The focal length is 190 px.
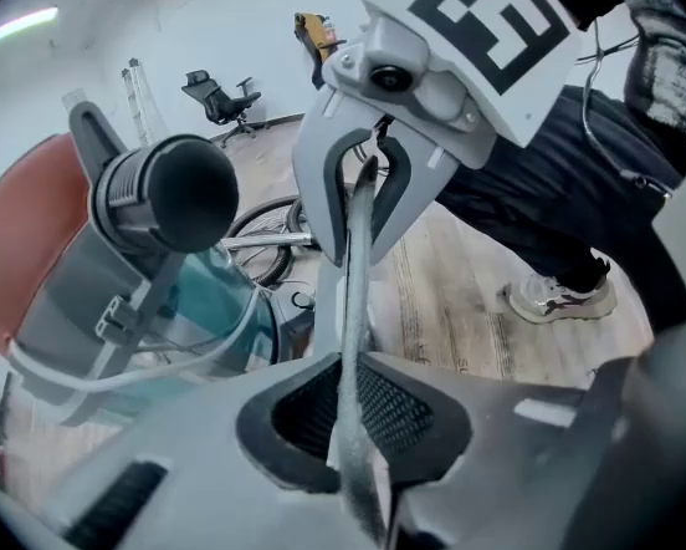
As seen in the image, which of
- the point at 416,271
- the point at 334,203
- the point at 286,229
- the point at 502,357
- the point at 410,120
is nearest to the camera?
the point at 410,120

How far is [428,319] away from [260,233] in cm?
55.6

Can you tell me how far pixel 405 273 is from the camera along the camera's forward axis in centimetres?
47.8

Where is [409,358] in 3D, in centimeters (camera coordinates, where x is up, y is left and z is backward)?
(-17.2, -13.5, -35.7)

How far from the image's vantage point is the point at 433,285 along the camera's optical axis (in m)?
0.447

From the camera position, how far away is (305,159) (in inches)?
3.91

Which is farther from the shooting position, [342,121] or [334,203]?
[334,203]

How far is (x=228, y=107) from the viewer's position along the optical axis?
1.494 meters

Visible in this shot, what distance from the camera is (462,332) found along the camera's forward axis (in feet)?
1.215

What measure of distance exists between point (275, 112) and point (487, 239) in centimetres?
285.2

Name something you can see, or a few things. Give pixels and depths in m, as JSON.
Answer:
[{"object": "bag", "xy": [357, 270], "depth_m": 0.129}]

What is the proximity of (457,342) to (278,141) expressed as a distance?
1.942m

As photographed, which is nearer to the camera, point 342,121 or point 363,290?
point 342,121

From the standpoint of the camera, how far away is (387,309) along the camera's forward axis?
0.428 meters

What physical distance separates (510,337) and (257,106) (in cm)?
321.9

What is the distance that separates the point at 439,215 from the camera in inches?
23.08

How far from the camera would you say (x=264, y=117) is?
1972mm

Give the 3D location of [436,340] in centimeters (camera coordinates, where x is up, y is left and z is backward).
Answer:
(-14.2, -20.1, -37.1)
